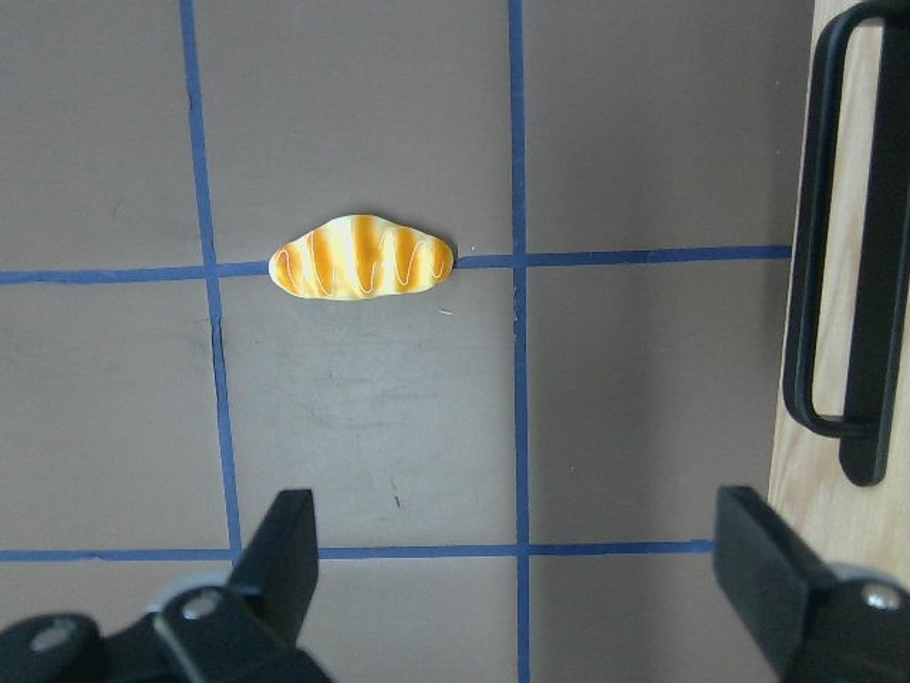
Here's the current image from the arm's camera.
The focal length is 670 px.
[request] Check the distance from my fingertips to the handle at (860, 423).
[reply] 21 centimeters
